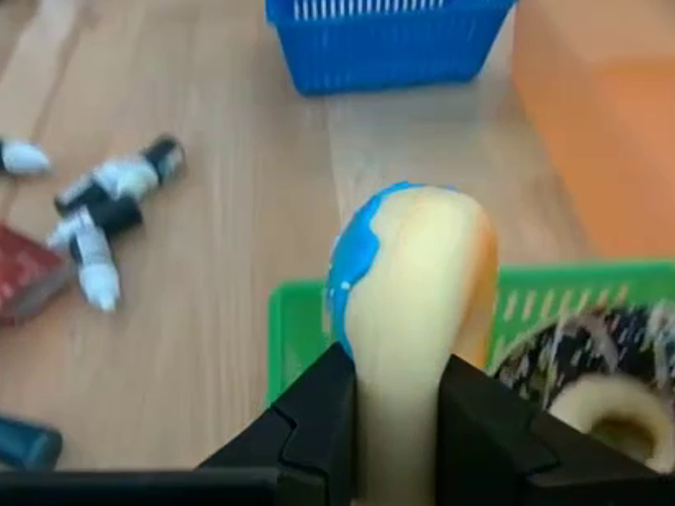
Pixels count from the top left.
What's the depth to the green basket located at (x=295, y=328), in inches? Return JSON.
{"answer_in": 7.6}

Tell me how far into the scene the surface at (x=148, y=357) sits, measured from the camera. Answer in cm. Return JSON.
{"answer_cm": 23.5}

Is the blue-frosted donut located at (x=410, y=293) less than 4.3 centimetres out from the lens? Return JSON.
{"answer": false}

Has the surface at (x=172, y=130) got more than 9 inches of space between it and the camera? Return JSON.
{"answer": true}

